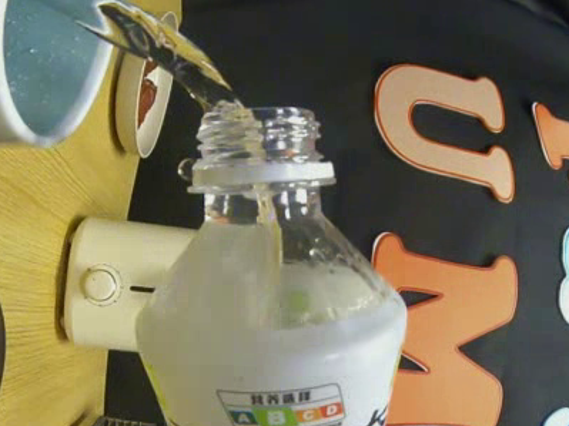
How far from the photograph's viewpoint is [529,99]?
93.3cm

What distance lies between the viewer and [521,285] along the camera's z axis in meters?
0.760

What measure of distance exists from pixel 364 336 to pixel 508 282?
2.544 ft

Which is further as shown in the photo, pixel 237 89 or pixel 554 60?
pixel 554 60

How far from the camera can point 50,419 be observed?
0.315m

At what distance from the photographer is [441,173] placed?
0.778 meters

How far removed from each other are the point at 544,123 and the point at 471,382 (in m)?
0.669

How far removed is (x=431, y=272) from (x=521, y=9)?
91.9 centimetres

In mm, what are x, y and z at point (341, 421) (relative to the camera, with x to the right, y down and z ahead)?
(11, 45, 80)

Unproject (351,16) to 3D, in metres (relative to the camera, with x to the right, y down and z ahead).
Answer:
(0.128, -0.457, 0.853)

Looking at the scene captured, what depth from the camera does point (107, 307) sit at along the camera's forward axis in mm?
339

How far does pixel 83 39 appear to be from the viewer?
103 mm

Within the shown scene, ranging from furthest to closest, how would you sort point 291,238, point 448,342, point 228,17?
1. point 228,17
2. point 448,342
3. point 291,238

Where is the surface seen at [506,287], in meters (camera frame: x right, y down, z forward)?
(0.390, 0.136, 0.744)

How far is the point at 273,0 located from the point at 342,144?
0.374 metres

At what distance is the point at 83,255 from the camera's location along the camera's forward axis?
33.9cm

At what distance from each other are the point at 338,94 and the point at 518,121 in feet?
1.341

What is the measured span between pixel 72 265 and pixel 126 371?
30.1 centimetres

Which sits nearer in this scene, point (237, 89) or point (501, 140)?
point (237, 89)

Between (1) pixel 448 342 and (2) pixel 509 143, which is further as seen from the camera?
(2) pixel 509 143

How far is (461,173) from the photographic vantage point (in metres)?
0.790

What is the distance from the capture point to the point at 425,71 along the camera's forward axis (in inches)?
33.65

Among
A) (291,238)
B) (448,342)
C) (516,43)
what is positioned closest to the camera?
(291,238)
